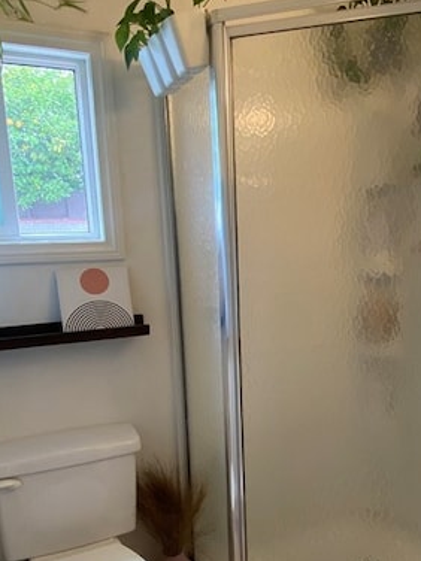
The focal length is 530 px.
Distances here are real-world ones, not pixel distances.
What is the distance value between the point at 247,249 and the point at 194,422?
2.54 ft

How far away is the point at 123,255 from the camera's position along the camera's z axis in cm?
193

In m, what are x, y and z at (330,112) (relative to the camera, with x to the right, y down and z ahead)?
(0.34, -0.45, 1.47)

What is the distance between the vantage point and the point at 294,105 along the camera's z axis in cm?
149

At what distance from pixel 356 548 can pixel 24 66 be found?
6.15ft

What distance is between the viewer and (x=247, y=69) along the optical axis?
151 centimetres

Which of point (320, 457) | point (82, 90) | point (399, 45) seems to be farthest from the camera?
point (82, 90)

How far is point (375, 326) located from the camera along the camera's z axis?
4.85 feet

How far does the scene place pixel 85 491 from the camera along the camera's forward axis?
1726 millimetres

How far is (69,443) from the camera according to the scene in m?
1.75

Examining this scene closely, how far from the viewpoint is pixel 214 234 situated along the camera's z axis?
1632 mm

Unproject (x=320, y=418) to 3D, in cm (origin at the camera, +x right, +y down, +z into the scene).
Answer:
(35, 44, 159)

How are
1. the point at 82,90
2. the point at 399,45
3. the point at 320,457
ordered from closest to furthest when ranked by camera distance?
the point at 399,45 → the point at 320,457 → the point at 82,90

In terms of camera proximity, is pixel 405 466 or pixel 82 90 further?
pixel 82 90

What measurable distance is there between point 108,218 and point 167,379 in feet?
2.05

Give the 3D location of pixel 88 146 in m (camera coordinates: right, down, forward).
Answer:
(-0.40, -0.44, 1.94)

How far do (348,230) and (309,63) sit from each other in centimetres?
45

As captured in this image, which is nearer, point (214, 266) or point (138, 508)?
point (214, 266)

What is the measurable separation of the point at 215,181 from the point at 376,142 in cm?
46

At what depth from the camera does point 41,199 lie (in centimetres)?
192

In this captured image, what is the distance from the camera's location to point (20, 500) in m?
1.67

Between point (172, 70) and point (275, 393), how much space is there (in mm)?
985
